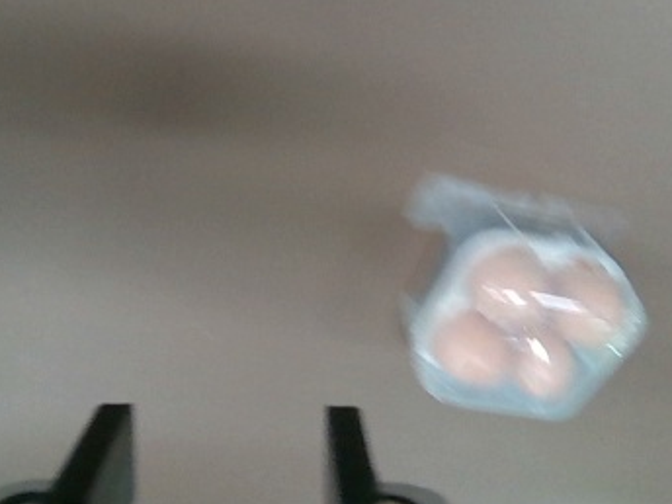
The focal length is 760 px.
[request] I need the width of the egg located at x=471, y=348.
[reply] roughly 44mm
